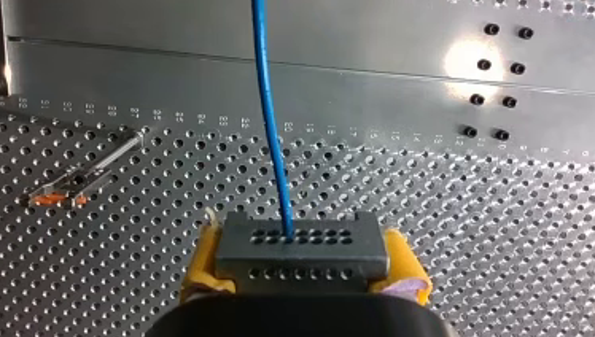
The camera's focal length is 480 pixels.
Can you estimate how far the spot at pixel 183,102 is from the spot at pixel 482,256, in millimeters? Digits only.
328
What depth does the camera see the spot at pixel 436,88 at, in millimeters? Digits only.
432
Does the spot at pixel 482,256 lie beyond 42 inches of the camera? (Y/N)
N
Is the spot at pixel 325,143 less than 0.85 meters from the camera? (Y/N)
Y
